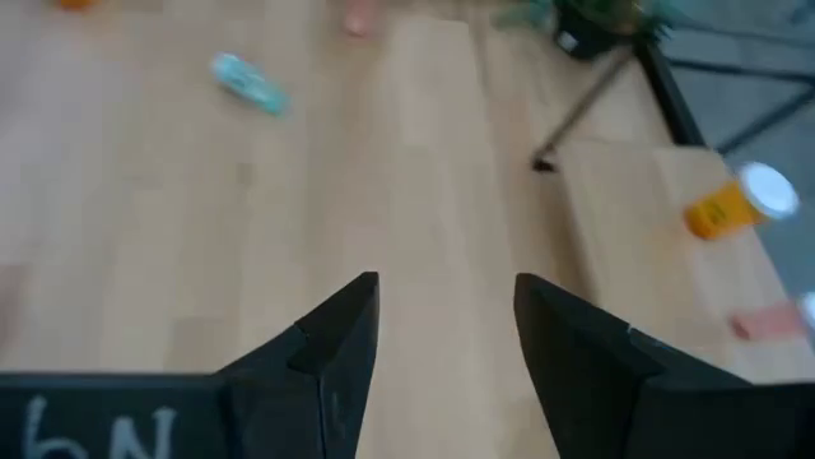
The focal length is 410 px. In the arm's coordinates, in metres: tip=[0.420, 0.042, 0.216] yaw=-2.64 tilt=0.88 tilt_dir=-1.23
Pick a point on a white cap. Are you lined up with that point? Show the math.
White cap: pixel (771, 195)
Spot straight below the gripper: (362, 397)
Offset right in the picture ≈ 0.306 m
Offset up in the picture ≈ 0.144 m
Picture right, in the arm's axes = (cos(yaw), sin(yaw)) = (cos(-2.64), sin(-2.64)) = (-0.877, -0.481)
Picture up, in the arm's axes = (-sin(yaw), cos(yaw)) = (0.481, -0.877)
Move = offset right × picture right + offset up × picture up = 0.306 × (-0.877, -0.481) + 0.144 × (0.481, -0.877) = (-0.199, -0.273) m
Goal = tip + move = (0.420, 0.042) + (-0.199, -0.273) = (0.221, -0.231) m
Length of the move = √((-0.199)² + (-0.273)²) = 0.338 m
Lined up (within 0.02 m)? 0.338 ≥ 0.02, so no
